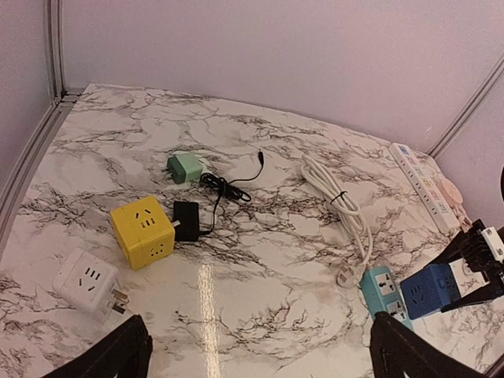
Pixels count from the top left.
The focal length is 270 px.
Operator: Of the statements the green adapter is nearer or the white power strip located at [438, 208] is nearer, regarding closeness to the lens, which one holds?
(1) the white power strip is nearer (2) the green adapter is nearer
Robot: (2) the green adapter is nearer
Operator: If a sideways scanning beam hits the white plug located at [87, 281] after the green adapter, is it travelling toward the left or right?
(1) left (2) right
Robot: (1) left
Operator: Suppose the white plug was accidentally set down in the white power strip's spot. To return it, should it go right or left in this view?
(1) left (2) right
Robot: (1) left
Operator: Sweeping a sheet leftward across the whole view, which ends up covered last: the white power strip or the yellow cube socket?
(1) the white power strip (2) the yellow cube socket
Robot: (2) the yellow cube socket
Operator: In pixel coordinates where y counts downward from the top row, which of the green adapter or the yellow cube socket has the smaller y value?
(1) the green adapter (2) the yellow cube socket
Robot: (1) the green adapter
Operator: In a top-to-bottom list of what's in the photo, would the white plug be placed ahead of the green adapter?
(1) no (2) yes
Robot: (1) no
